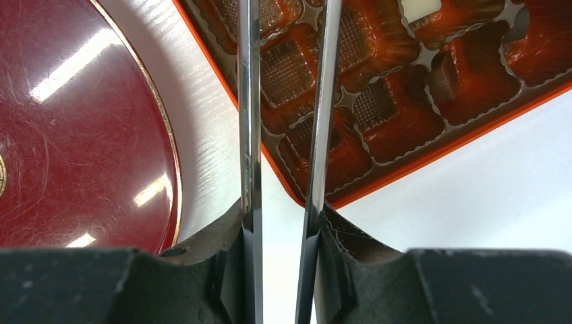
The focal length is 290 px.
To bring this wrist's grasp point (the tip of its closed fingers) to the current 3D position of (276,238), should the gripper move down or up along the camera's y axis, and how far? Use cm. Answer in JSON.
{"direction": "down", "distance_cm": 4.2}

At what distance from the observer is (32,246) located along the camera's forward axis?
0.682 ft

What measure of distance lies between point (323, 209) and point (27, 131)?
0.624 feet

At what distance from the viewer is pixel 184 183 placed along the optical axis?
205 millimetres

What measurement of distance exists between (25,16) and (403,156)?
21.8 cm

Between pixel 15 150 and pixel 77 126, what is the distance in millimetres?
43

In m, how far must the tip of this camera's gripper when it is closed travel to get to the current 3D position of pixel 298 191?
0.010

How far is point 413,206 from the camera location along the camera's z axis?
229 millimetres

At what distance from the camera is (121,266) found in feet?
0.111

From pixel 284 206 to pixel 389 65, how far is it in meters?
0.120

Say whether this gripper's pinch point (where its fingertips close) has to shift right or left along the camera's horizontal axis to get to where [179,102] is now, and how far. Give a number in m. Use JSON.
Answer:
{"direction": "left", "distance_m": 0.065}

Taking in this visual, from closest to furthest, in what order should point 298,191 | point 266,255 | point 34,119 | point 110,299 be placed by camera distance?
point 110,299, point 298,191, point 34,119, point 266,255

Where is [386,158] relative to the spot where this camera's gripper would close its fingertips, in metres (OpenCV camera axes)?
(0.058, -0.019, 0.011)

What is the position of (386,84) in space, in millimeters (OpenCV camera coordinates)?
(67, -51, 189)

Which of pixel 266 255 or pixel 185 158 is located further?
pixel 266 255

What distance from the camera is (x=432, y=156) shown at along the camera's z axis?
0.155 meters

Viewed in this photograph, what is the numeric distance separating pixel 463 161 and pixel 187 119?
20.2 centimetres

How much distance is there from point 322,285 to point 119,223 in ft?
0.571

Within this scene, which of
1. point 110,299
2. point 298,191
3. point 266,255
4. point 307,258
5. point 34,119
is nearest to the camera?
point 110,299

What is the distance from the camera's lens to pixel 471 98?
16.9 centimetres

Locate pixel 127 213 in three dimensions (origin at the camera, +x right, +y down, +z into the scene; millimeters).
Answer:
(-112, 36, 206)

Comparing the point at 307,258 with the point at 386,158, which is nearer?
the point at 307,258

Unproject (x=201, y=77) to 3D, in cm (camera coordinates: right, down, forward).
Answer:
(-5.2, -5.3, 18.0)

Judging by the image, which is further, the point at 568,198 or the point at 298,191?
the point at 568,198

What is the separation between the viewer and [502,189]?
23.1 centimetres

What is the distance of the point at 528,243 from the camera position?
25.4 centimetres

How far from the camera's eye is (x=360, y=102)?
0.629 feet
